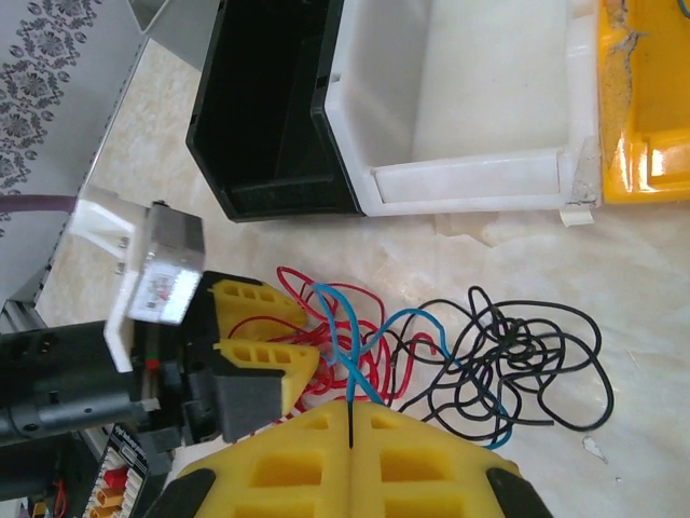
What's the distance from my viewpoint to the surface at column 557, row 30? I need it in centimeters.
23.5
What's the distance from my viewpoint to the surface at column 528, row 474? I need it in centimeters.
19.6
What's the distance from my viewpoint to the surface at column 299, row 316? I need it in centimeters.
27.9
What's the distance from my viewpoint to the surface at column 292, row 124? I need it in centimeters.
34.6
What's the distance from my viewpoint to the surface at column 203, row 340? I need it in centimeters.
21.9
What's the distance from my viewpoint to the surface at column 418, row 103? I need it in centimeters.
27.8
